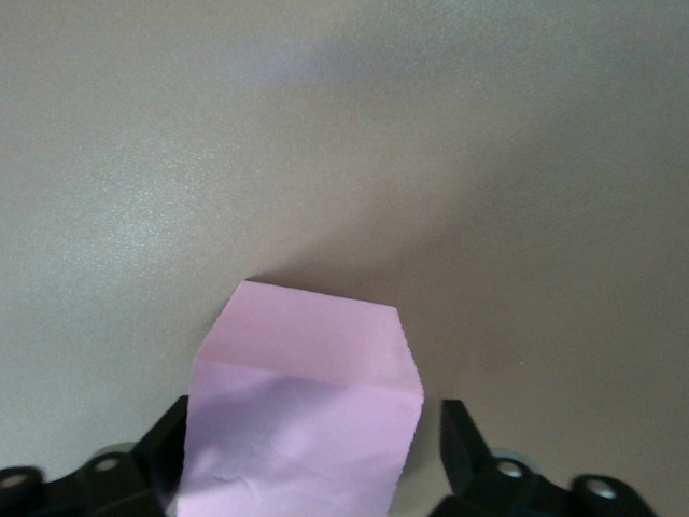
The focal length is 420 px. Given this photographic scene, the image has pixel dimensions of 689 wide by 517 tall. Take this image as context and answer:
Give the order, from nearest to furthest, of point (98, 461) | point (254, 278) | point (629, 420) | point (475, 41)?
point (98, 461)
point (475, 41)
point (254, 278)
point (629, 420)

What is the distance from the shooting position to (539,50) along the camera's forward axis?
0.456 feet

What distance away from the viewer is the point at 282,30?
0.137 meters

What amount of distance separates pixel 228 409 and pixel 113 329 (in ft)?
0.286

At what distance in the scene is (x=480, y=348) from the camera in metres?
0.173

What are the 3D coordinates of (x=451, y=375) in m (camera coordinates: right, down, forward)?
(0.044, 0.048, 0.176)

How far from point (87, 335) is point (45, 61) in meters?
0.102

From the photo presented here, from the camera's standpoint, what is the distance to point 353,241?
0.520ft

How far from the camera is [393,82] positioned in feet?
0.465

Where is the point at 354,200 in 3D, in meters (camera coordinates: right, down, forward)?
(0.002, -0.023, 0.154)

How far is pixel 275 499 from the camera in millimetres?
119

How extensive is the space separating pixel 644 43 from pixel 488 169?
0.209 feet

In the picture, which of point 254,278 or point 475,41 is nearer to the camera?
point 475,41

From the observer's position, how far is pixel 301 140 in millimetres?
147

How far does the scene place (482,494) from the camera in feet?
0.303

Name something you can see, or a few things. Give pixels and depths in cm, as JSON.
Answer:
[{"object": "pale lilac matte foam cube", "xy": [301, 420], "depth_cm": 11.1}]

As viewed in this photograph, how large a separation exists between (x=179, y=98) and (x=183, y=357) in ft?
0.331

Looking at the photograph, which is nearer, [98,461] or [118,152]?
[98,461]
